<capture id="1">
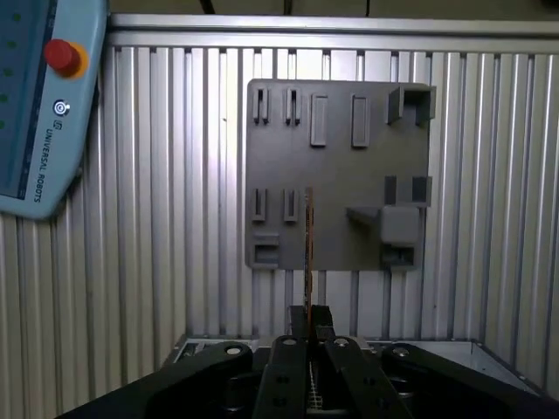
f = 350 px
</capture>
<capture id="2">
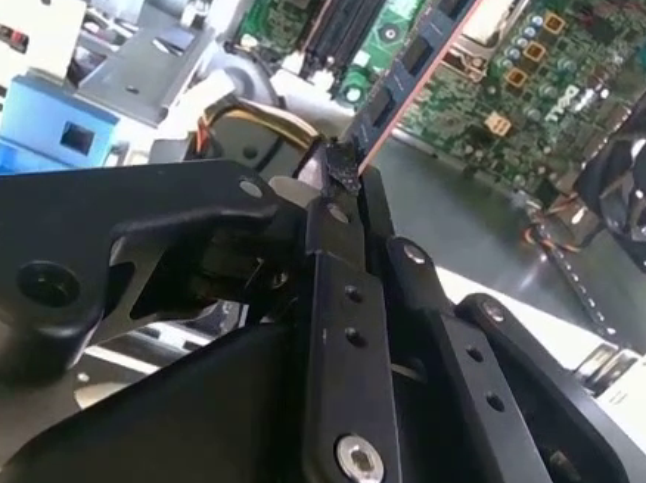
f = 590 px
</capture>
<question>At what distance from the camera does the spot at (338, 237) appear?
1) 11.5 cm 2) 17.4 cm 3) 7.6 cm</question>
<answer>1) 11.5 cm</answer>
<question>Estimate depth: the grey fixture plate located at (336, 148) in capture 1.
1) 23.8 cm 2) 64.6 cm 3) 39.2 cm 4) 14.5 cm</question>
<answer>3) 39.2 cm</answer>
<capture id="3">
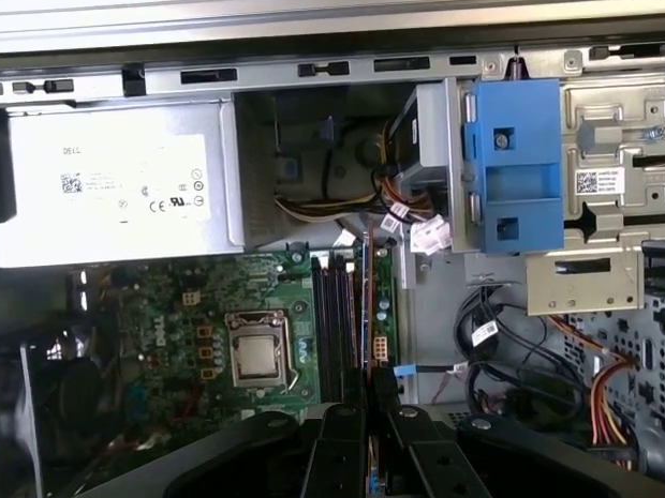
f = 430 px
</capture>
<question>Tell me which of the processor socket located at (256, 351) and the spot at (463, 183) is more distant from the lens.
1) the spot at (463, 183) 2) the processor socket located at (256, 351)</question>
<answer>2) the processor socket located at (256, 351)</answer>
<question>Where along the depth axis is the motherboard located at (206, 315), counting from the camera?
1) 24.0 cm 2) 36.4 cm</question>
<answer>2) 36.4 cm</answer>
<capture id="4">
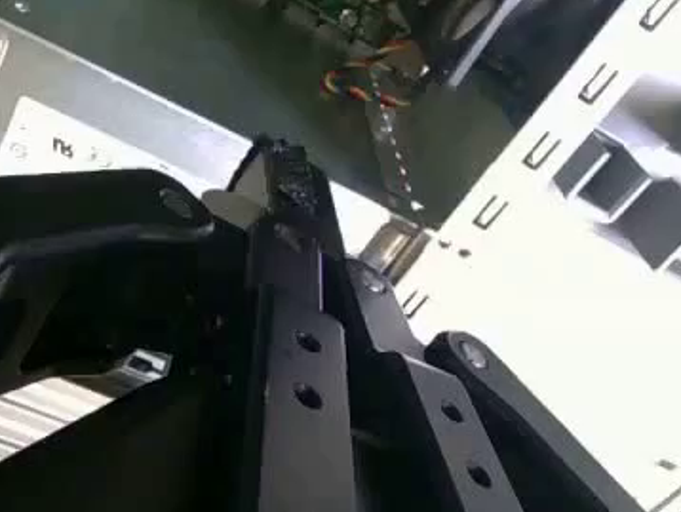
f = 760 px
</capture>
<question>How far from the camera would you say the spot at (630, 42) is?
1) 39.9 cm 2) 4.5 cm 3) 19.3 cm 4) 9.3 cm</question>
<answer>3) 19.3 cm</answer>
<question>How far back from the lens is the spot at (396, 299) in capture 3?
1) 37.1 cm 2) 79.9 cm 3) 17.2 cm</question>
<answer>1) 37.1 cm</answer>
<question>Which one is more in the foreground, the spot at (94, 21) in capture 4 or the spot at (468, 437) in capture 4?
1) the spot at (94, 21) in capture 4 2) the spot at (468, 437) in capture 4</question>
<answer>2) the spot at (468, 437) in capture 4</answer>
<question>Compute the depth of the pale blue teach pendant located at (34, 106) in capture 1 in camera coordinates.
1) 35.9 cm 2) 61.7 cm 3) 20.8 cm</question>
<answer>1) 35.9 cm</answer>
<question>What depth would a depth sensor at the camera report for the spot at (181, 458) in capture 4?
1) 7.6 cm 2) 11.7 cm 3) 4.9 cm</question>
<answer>1) 7.6 cm</answer>
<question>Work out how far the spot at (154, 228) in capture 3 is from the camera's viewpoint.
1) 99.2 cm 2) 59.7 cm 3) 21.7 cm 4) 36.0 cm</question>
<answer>3) 21.7 cm</answer>
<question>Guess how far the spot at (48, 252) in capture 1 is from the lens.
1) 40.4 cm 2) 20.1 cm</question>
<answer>1) 40.4 cm</answer>
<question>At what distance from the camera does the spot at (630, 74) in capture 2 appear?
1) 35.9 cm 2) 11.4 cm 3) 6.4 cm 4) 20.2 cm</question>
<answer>1) 35.9 cm</answer>
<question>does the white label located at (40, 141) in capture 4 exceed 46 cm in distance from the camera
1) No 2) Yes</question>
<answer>1) No</answer>
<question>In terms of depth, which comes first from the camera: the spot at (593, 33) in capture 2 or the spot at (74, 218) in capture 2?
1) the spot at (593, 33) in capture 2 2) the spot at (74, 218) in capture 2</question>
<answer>2) the spot at (74, 218) in capture 2</answer>
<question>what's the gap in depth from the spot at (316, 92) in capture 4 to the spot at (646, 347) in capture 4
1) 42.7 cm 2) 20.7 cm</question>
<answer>2) 20.7 cm</answer>
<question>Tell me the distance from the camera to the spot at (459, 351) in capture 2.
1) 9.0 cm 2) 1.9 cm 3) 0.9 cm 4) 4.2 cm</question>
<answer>1) 9.0 cm</answer>
